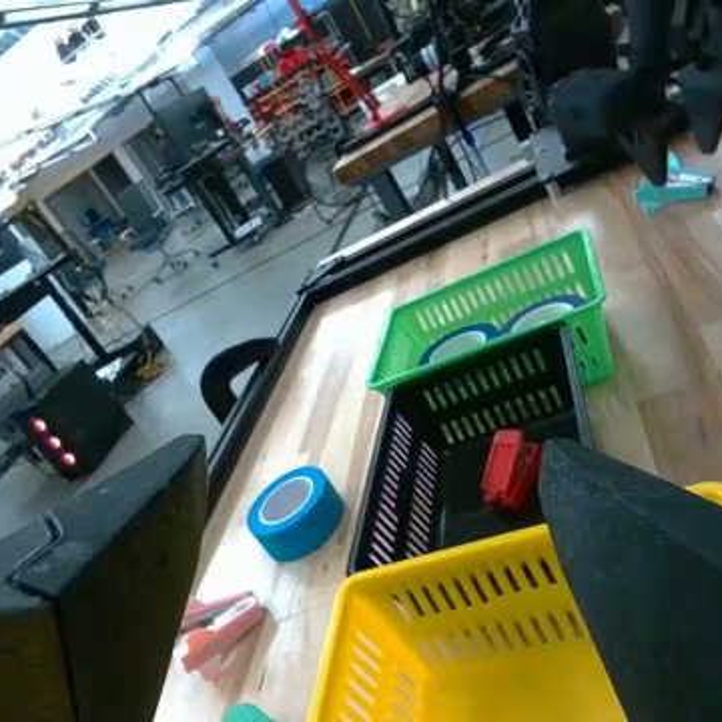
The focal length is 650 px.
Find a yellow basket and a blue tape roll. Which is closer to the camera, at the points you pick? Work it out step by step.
Yellow basket: at (458, 640), depth ~ 27.3 cm
Blue tape roll: at (297, 510), depth ~ 40.9 cm
Comparison: 27.3 < 40.9
Closer: yellow basket
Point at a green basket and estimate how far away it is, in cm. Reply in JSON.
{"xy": [550, 271], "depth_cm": 45.5}
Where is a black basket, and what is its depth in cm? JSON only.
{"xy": [506, 390], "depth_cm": 38.4}
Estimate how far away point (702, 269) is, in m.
0.427
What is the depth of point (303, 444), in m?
0.531
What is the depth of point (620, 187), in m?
0.615
